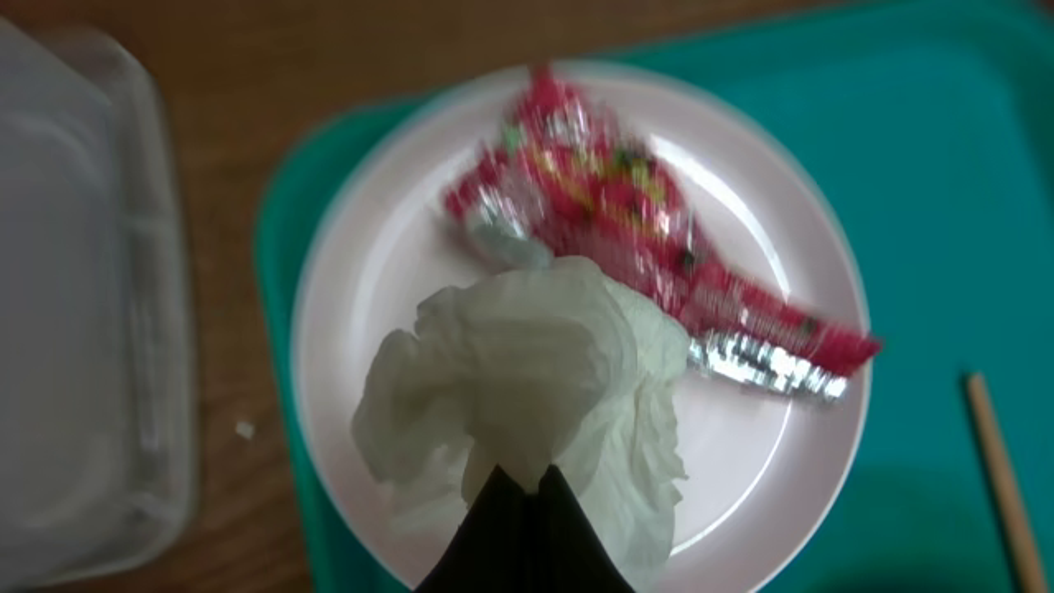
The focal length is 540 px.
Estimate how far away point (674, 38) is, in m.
0.21
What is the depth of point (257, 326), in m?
0.20
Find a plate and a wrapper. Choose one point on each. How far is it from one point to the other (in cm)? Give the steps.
Plate: pixel (766, 450), depth: about 19.0 cm
Wrapper: pixel (568, 191), depth: about 17.3 cm
Gap across the image: about 11.4 cm
Depth gap = 19.0 - 17.3 = 1.7 cm
Total distance = sqrt(gap across the image^2 + depth gap^2) = sqrt(11.4^2 + 1.7^2) = 11.5 cm
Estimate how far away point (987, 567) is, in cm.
19.1
